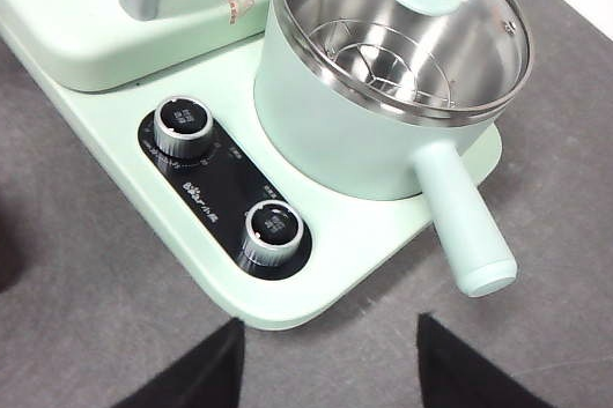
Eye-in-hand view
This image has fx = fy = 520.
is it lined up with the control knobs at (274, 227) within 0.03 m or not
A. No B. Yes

A

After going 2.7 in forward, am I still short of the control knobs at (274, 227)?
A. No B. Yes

B

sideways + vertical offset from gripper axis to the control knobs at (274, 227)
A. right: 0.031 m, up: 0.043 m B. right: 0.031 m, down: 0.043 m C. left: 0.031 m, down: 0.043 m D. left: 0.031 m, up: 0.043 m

C

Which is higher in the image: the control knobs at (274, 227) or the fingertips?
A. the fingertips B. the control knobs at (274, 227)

B

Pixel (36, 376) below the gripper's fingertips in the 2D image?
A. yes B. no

A

